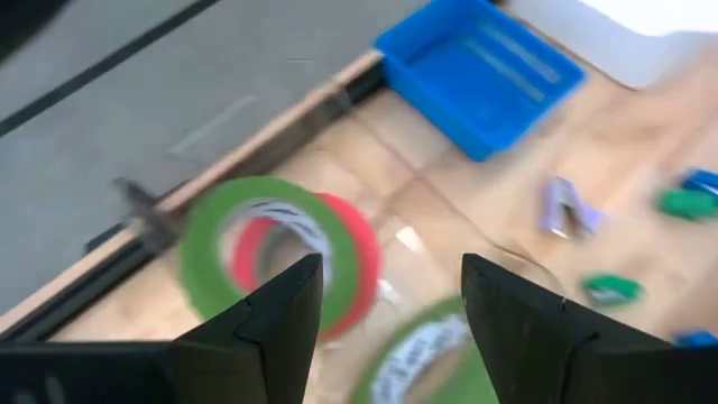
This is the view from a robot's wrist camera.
**To move the blue basket at x=482, y=76 away from the middle of the image, do I slide it right or left? Return JSON.**
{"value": "right"}

**Swiping the green tape roll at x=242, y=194 toward the gripper: left or right, from the camera's view? Return JSON.**
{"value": "right"}

**Which way should the green tape roll slide to get closer to the centre of the photo, right or left? Return JSON.**
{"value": "right"}

